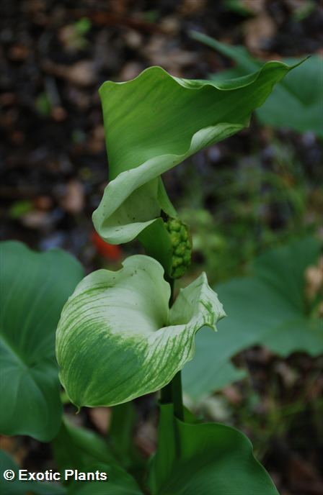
Q: Distance of the flower bud cluster from the lens? Round it.
A: 23 inches
Q: What's the spatial distance between the flower bud cluster seen at column 179, row 247 and the calla lily flower seen at column 130, row 332? Round it.
A: 3 inches
Q: Depth to the calla lily flower seen at column 130, row 332, please. Round it.
A: 22 inches
